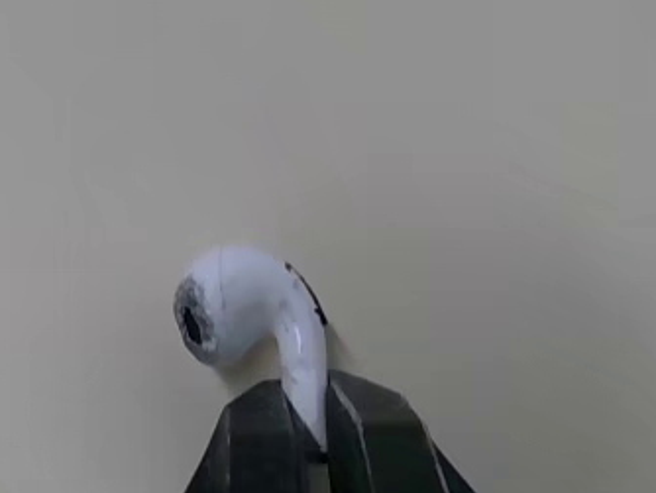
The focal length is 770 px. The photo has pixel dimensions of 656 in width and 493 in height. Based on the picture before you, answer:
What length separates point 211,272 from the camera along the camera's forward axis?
91 mm

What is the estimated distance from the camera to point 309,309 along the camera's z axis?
0.100m

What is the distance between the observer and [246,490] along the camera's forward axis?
69mm

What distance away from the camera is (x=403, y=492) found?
70 mm

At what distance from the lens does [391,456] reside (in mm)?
74

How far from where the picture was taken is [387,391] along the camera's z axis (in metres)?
0.087

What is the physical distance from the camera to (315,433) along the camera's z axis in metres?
0.084
